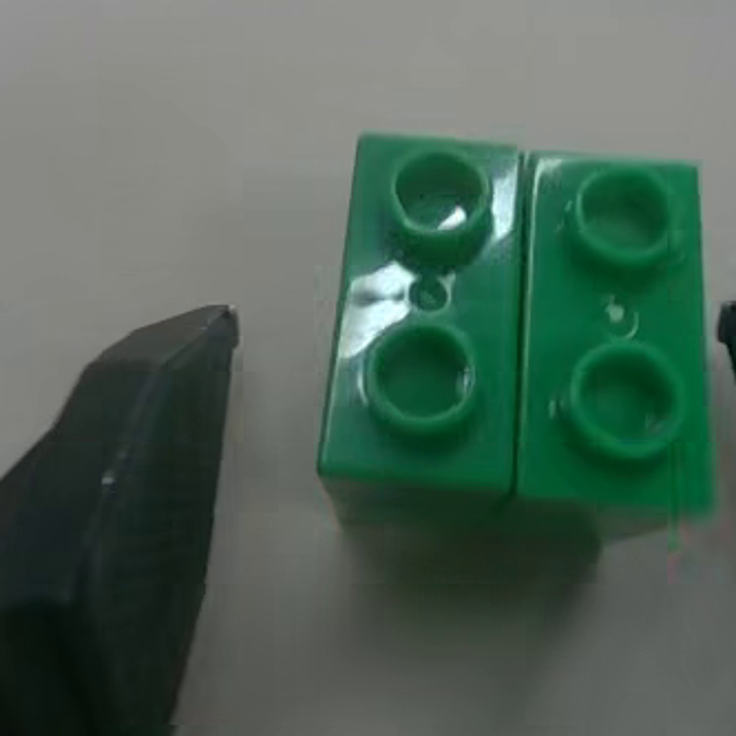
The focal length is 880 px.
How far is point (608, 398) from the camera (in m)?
0.082
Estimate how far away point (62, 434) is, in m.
0.067
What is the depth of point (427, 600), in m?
0.095
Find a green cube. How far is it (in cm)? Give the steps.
Pixel: (421, 398)
Endpoints: (336, 326), (517, 335)
Size in pixels = sqrt((517 - 336)**2 + (335 - 326)**2) = 181 px
Physical size ~ 1.7 cm
Depth = focal length * physical size / size in pixels = 880 * 1.7 / 181 = 8.3 cm
